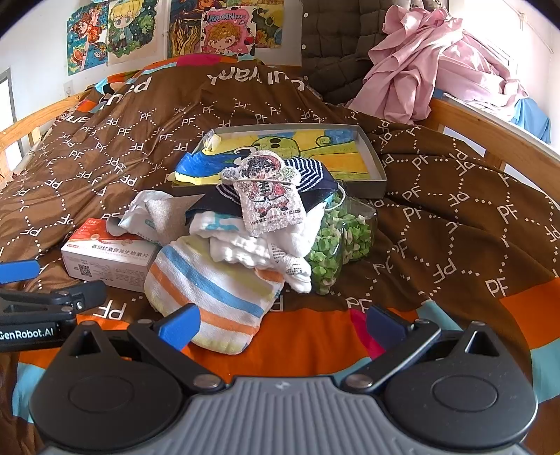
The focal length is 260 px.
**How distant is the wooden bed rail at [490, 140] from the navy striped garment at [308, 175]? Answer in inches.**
15.3 inches.

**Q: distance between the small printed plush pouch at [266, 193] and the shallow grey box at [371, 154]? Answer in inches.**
12.5 inches.

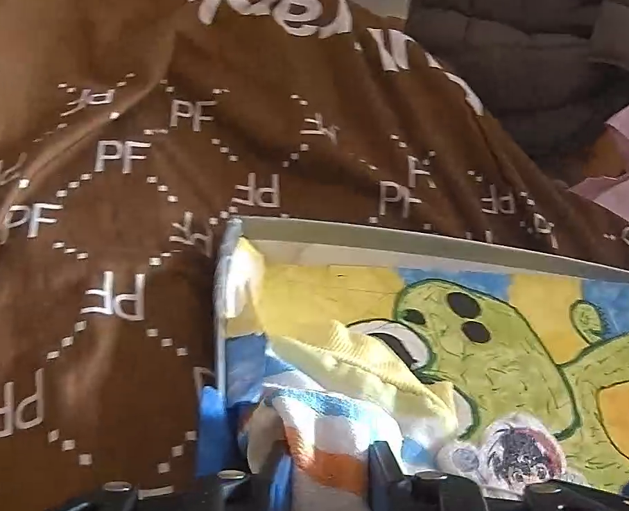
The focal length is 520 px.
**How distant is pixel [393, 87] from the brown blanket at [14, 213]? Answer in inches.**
12.7 inches.

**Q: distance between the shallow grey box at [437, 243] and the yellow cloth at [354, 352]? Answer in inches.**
5.1 inches.

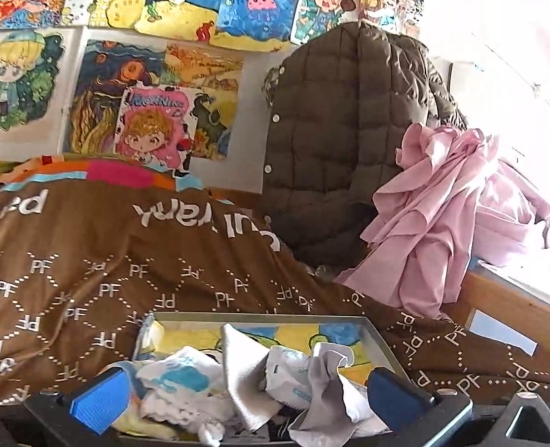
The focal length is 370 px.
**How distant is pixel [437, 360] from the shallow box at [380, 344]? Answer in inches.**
4.1 inches.

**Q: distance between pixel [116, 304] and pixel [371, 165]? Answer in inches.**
22.9 inches.

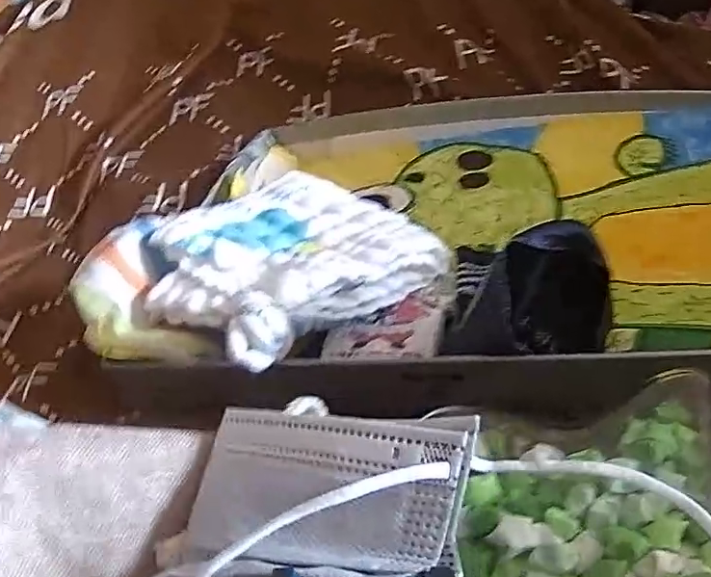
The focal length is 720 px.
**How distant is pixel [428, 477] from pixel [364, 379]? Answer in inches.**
5.6 inches.

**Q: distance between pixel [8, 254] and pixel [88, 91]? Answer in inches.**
7.1 inches.

